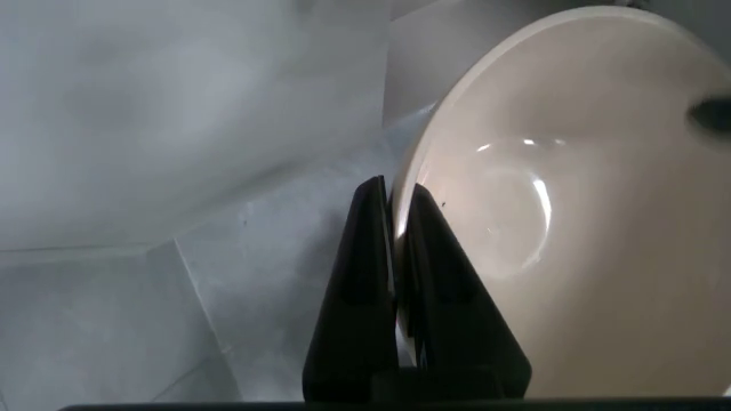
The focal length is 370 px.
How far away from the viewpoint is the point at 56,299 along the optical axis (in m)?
0.41

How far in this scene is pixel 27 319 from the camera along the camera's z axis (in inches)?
14.45

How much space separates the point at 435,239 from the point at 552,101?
3.66 inches

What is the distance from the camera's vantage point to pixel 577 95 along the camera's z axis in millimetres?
141

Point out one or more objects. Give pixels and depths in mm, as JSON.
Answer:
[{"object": "large cream bowl", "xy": [548, 217], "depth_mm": 165}]

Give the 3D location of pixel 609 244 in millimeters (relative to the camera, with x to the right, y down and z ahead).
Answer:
(106, 15, 160)

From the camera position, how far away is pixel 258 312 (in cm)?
69.0

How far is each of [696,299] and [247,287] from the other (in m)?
0.66

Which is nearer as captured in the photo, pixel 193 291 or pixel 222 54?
pixel 222 54

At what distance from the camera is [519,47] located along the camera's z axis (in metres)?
0.11

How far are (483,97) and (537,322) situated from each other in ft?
0.31

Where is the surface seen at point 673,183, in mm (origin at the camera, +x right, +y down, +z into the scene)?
(123, -11, 147)

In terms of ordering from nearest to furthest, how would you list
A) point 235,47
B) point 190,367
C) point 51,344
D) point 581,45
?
point 581,45 < point 235,47 < point 51,344 < point 190,367

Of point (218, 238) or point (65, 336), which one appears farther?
point (218, 238)

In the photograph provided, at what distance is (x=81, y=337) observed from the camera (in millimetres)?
420

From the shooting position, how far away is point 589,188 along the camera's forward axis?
0.16 meters

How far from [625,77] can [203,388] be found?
2.217ft

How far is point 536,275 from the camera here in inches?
6.44
